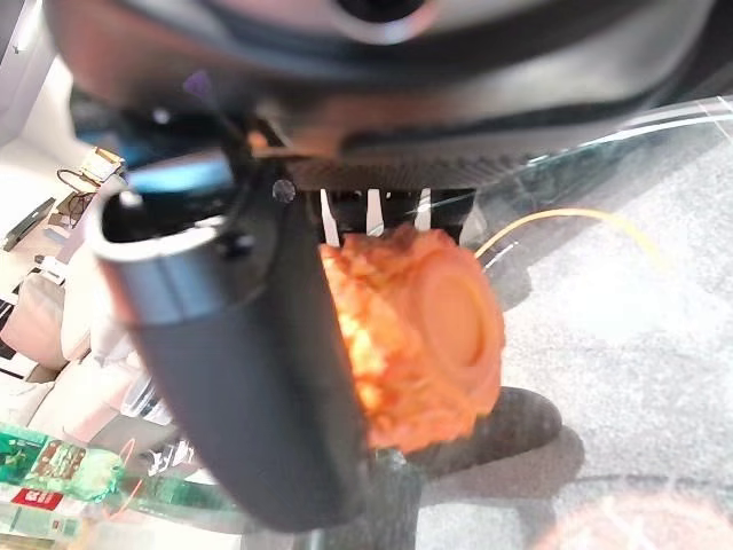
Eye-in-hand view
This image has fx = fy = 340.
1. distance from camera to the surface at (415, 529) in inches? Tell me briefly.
7.2 inches or so.
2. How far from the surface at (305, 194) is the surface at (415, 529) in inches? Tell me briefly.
Estimated: 7.6 inches.
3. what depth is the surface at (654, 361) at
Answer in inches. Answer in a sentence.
I'd estimate 5.7 inches.
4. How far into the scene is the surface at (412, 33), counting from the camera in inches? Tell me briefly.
About 1.6 inches from the camera.
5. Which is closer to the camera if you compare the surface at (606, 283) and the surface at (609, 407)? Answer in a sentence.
That would be the surface at (609, 407).
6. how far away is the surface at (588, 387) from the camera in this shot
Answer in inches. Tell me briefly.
Depth: 6.3 inches.
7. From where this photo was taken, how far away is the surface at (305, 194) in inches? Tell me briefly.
2.5 inches, roughly.
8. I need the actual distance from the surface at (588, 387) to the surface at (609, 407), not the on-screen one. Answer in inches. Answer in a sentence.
The distance is about 0.5 inches.
